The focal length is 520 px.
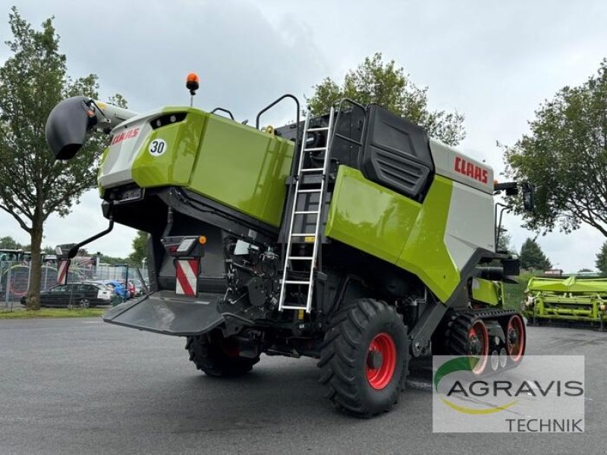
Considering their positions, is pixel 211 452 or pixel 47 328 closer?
pixel 211 452

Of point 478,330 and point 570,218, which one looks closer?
point 478,330

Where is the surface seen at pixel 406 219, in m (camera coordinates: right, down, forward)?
(1.07, -0.08, 5.41)

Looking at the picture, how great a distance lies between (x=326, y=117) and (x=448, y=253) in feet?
7.02

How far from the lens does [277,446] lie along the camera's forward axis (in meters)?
4.19

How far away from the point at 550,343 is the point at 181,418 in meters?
9.35

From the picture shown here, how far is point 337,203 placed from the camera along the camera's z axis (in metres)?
4.74

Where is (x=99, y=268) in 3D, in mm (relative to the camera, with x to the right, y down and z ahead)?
(-11885, 2413, 30359)

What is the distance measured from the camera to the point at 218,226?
15.1 ft

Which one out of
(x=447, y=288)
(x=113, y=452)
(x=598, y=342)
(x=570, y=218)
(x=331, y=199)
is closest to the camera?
(x=113, y=452)

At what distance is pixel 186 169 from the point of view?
442 centimetres

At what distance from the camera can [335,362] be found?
475cm

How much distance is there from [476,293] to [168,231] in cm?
466

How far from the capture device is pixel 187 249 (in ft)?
14.5

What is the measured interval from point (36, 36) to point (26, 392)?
52.2ft

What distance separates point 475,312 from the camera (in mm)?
7008

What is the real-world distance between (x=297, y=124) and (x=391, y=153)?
1.04m

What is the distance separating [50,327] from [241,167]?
11.3 metres

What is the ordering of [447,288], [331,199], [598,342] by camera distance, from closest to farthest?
[331,199]
[447,288]
[598,342]

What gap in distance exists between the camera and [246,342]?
5.31m

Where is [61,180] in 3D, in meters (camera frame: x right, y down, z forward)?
(-8.66, -1.67, 18.59)

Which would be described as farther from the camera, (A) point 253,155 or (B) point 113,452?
(A) point 253,155

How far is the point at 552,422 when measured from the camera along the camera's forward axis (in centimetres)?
509
